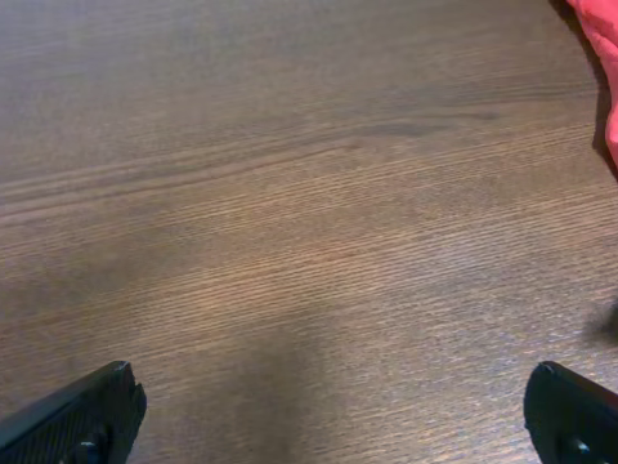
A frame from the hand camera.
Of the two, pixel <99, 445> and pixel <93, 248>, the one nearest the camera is pixel <99, 445>.
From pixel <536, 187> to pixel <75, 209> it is 27.2 cm.
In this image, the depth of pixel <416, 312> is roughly 20.3 cm.
